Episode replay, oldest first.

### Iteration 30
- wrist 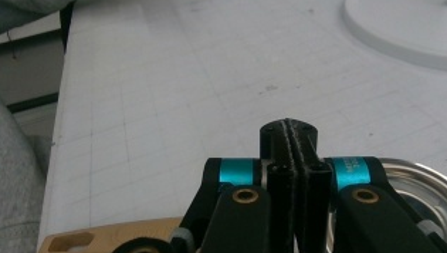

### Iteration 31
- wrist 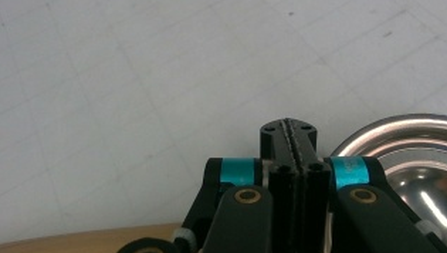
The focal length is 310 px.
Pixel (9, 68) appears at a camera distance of 160 millimetres.
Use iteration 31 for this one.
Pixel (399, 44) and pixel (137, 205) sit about 122 millimetres from each other.
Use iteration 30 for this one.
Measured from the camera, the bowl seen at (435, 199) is 136 millimetres away.
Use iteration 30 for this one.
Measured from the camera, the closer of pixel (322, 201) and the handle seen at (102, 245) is pixel (322, 201).
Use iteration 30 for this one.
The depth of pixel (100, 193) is 189 millimetres.
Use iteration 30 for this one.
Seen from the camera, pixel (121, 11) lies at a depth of 406 millimetres.
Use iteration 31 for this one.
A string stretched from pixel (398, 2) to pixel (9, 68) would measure 187 millimetres.
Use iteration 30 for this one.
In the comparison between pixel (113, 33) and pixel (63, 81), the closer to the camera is pixel (63, 81).
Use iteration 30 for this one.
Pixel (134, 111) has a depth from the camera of 245 millimetres.
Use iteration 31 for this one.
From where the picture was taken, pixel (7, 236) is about 118 millimetres away.
